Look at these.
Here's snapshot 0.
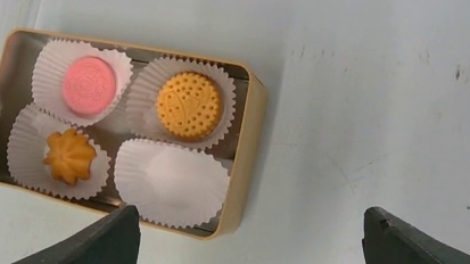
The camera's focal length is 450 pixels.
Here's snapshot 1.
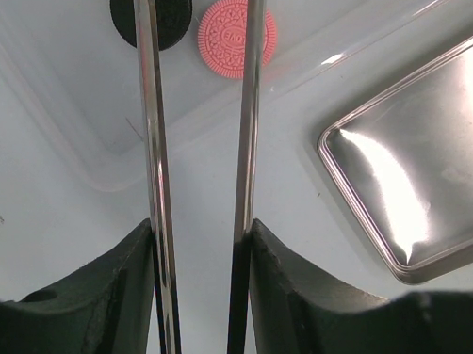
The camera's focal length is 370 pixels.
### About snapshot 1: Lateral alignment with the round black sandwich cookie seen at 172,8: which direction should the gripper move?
Left.

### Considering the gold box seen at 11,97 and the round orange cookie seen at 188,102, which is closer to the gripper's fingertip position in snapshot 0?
The round orange cookie.

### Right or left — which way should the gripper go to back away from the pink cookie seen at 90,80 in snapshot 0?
Right.

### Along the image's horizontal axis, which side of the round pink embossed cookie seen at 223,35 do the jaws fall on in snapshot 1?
Left.

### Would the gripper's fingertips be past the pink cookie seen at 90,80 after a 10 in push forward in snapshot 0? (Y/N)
Y.

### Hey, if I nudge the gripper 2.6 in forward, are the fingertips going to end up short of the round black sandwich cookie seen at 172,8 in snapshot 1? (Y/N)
Y.

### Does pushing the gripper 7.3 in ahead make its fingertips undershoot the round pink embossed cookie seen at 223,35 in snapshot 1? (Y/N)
N.

